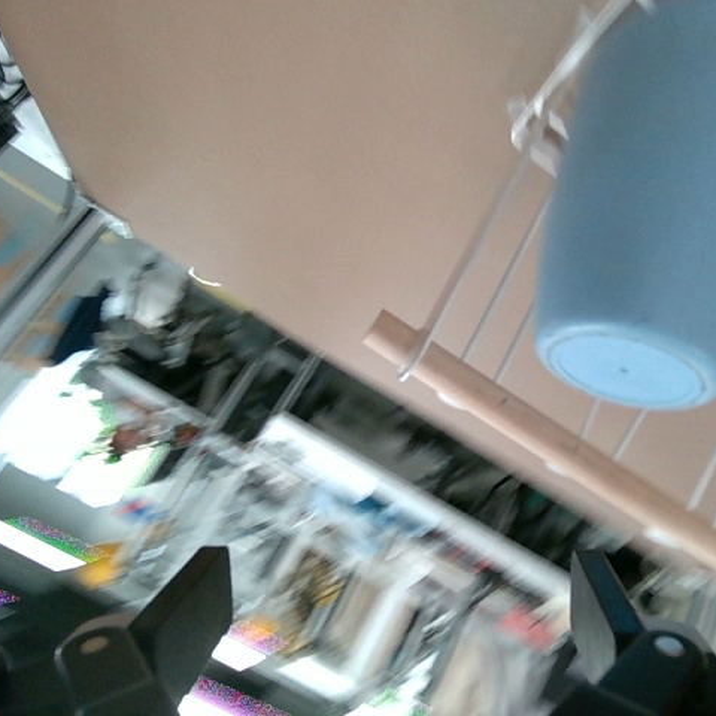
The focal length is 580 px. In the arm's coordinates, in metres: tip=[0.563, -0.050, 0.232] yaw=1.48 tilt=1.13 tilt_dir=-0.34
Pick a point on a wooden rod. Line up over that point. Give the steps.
Wooden rod: pixel (600, 476)
Spot straight below the gripper: (661, 61)
Error right in the image ≈ 0.044 m, ignoring height (the point only appears left of the landing spot because of the viewpoint)
Error up in the image ≈ -0.029 m
Image right, in the arm's axes = (cos(yaw), sin(yaw)) = (cos(1.48), sin(1.48)) = (0.091, 0.996)
Image up, in the arm's axes = (-sin(yaw), cos(yaw)) = (-0.996, 0.091)
Move = error right * image right + error up * image up = 0.044 * (0.091, 0.996) + (-0.029) * (-0.996, 0.091) = (0.033, 0.041) m
Target = tip + move = (0.563, -0.050) + (0.033, 0.041) = (0.596, -0.009) m
Distance to move = sqrt(0.033^2 + 0.041^2) = 0.053 m
Lined up before moving (within 0.02 m)? 0.053 >= 0.02, so no
